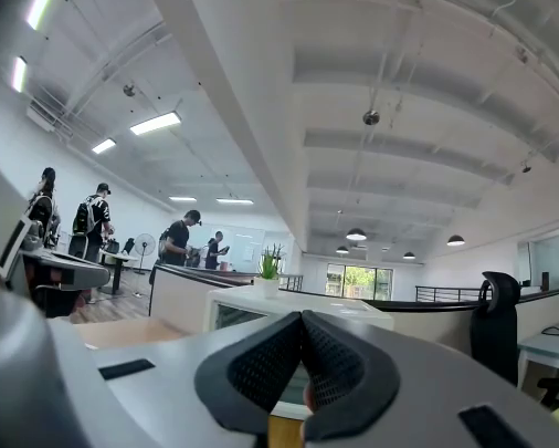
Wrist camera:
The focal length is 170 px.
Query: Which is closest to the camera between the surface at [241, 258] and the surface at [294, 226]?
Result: the surface at [294, 226]
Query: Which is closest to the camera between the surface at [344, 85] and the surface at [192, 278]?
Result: the surface at [192, 278]
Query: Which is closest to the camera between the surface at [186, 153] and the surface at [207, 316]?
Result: the surface at [207, 316]
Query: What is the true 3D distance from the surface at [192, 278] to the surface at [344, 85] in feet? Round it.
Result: 9 feet
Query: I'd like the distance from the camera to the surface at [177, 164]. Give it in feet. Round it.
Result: 14 feet
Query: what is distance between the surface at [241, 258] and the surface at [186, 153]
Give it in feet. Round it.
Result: 11 feet
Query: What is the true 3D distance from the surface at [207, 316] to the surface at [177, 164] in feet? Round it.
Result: 17 feet
